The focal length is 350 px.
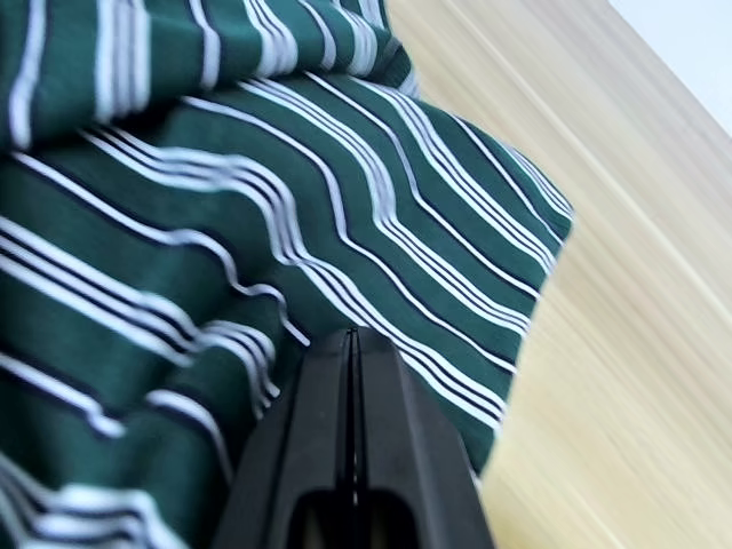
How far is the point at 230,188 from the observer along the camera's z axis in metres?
0.099

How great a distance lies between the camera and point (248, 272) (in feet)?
0.330

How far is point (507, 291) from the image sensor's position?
0.135 metres

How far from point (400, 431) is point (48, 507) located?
0.249 ft

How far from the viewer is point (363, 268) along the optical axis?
0.381 feet

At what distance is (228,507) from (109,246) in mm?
73

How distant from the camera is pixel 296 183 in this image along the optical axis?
0.355 feet

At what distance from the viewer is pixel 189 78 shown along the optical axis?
0.105 m

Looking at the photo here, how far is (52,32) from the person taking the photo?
3.42 inches

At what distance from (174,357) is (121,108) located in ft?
0.239

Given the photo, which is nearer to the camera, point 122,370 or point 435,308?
point 122,370

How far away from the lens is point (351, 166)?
0.390 ft

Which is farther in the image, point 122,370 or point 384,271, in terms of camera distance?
point 384,271

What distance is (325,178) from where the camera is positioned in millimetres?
113

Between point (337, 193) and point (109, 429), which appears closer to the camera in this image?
point (109, 429)

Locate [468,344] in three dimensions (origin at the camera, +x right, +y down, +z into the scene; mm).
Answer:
(37, 17, 120)

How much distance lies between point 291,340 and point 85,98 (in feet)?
0.282

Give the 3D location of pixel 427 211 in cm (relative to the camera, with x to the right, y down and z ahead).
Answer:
(2.5, -3.2, 13.4)

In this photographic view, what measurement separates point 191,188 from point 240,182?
0.013 metres

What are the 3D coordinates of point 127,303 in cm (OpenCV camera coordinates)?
(-5.9, 0.2, 8.8)

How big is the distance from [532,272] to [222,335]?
0.394ft
